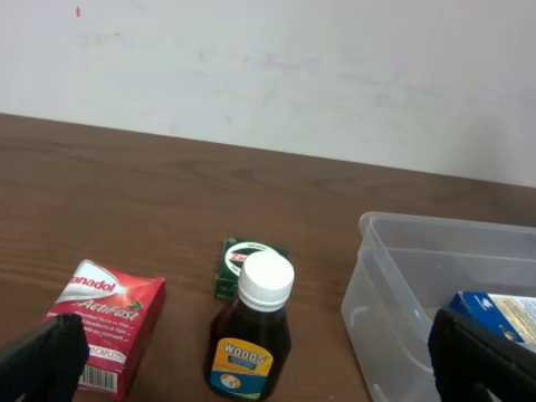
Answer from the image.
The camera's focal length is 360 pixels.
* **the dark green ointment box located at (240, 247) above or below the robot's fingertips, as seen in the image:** above
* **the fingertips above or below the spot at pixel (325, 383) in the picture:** above
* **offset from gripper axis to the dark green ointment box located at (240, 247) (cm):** left 1, down 12
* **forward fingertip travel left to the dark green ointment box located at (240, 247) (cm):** 22
